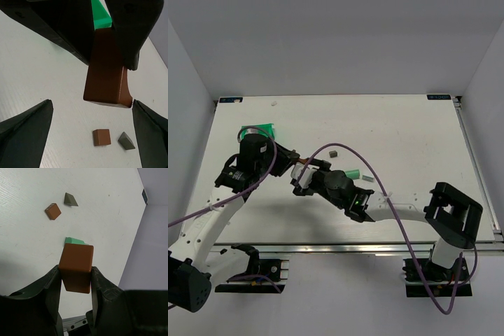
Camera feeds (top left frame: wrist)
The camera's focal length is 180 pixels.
Measured at the fingertips, my distance to the small brown cube at (101, 137) is 0.202 meters.
Aligning the TCP with the grey wedge at (125, 140) requires a shift to the right.
Ignoring sideways offset, the grey wedge at (125, 140) is ahead of the fingertips along the gripper's pointing direction by 0.057 meters.
